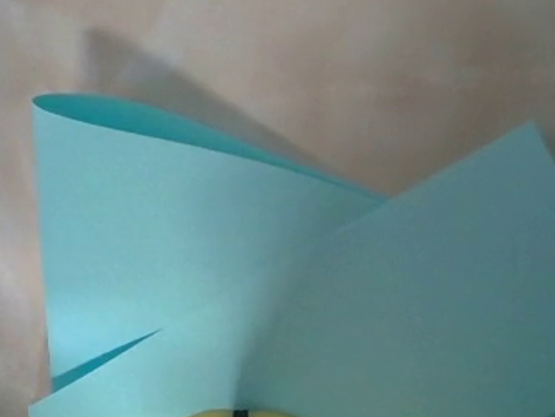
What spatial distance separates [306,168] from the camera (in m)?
0.077

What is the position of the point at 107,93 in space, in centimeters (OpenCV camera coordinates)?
(-2.5, -1.7, 9.4)

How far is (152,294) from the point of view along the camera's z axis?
0.092 m

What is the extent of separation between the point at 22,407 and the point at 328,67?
0.105 meters

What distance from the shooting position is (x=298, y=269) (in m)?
0.078

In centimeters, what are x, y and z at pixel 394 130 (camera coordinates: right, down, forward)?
(1.2, -0.8, 6.9)

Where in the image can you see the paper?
(441,294)

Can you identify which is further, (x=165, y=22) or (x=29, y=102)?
(x=29, y=102)

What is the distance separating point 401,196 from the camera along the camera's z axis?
70mm

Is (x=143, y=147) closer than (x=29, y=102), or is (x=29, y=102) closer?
(x=143, y=147)

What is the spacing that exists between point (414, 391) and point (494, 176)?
26 millimetres

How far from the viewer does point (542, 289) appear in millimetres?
63

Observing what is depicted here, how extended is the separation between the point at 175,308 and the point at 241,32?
3.8 centimetres

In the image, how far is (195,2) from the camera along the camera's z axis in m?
0.080

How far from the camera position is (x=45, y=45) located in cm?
9.9

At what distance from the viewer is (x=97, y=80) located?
0.094 m

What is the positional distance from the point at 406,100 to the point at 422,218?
1.2 cm

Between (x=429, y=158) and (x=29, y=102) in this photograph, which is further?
(x=29, y=102)
